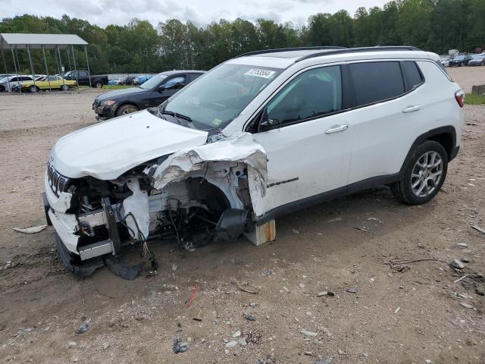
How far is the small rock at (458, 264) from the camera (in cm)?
378.7
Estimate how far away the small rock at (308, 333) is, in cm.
293.4
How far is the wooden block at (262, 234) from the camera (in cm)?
418.4
